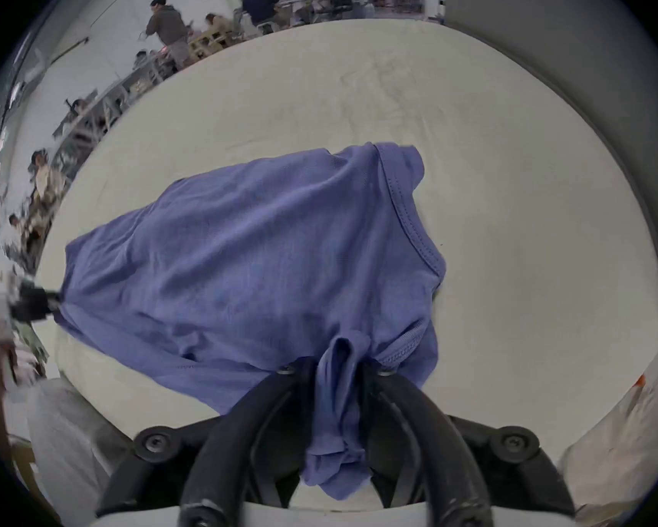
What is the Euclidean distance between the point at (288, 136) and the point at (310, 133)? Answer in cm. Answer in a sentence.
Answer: My estimate is 2.3cm.
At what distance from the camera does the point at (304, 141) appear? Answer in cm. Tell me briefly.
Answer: Roughly 19.3cm from the viewpoint.
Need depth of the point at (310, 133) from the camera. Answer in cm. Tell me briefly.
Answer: Estimated at 19.8cm.
